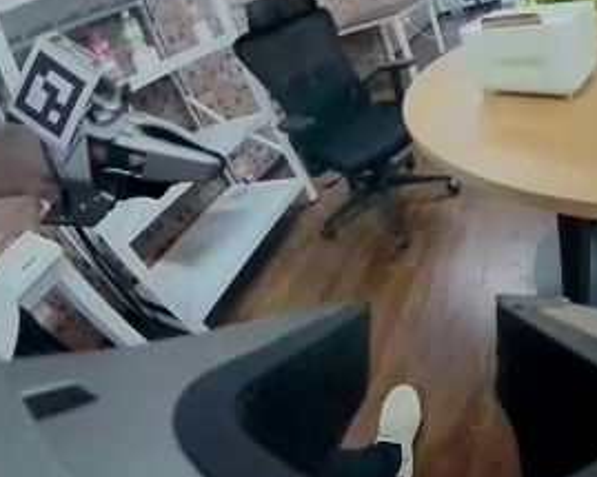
Q: Which sits in front relative to the camera, the spot at (482, 218) or the spot at (136, 103)? Answer in a sentence.
A: Pretty sure it's the spot at (482, 218).
Q: So how far away from us is the box at (535, 54) in this picture? Tell me briefly.
A: Around 0.32 m.
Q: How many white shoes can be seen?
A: Just one
Q: What's the camera depth reading for the spot at (251, 118)? Tell me briefly.
A: Depth: 1.61 m.
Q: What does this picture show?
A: A room with a wooden floor, seen past dark gripper jaws, with a black office chair, a round wooden table holding a white bin, white shelves, and another gripper with a black-and-white marker on the left.
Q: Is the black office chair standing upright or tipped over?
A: The black office chair is standing upright.
